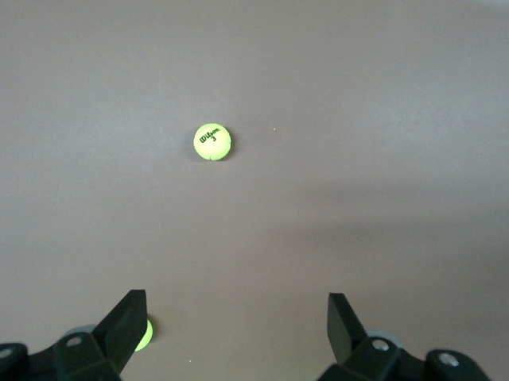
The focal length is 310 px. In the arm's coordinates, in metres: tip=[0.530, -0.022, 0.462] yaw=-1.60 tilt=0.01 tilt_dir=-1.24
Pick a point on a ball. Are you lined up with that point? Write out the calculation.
Ball: pixel (212, 139)
Where the gripper would land: (249, 205)
Gap right in the image ≈ -0.063 m
Gap up in the image ≈ 0.129 m
Image right, in the arm's axes = (cos(yaw), sin(yaw)) = (cos(-1.60), sin(-1.60)) = (-0.029, -1.000)
Image up, in the arm's axes = (-sin(yaw), cos(yaw)) = (1.000, -0.029)
Move = gap right × image right + gap up × image up = -0.063 × (-0.029, -1.000) + 0.129 × (1.000, -0.029) = (0.131, 0.059) m
New position = tip + move = (0.530, -0.022) + (0.131, 0.059) = (0.661, 0.037) m
Distance to move = √(0.131² + 0.059²) = 0.144 m
Lined up (within 0.02 m)? 0.144 ≥ 0.02, so no
